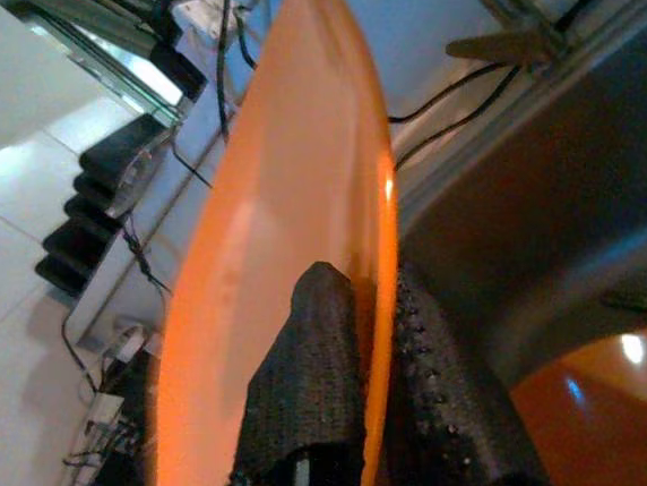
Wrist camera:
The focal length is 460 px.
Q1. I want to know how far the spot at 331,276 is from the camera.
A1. 82 mm, roughly.

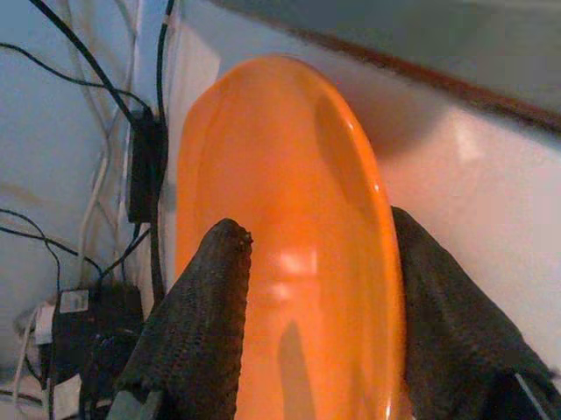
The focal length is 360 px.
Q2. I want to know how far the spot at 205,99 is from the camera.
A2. 198 mm, roughly.

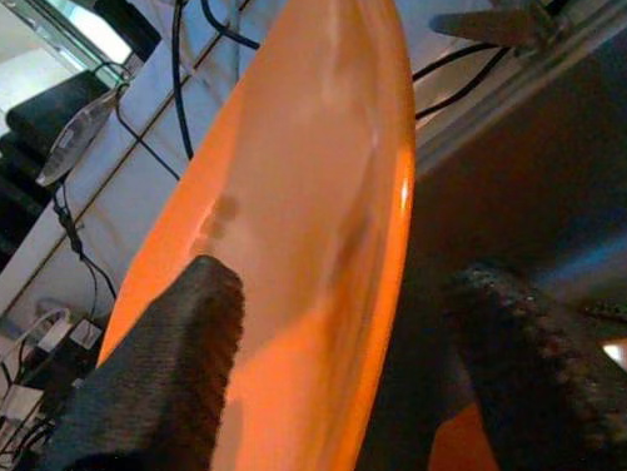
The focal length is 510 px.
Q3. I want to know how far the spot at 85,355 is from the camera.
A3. 722 mm, roughly.

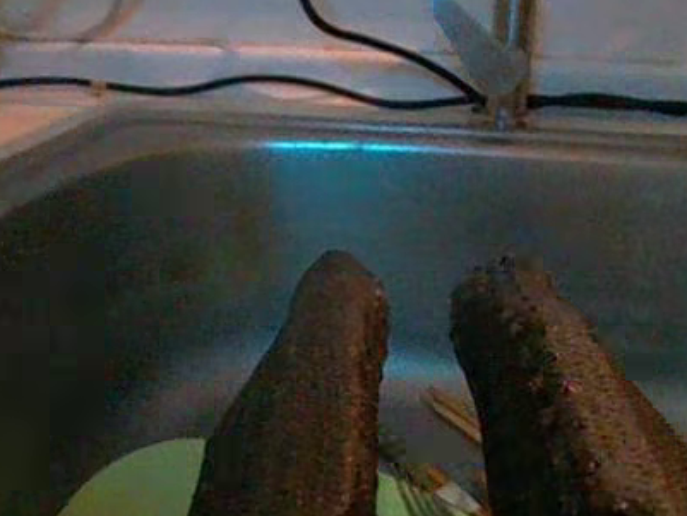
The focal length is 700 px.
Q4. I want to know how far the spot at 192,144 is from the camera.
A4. 420 mm, roughly.

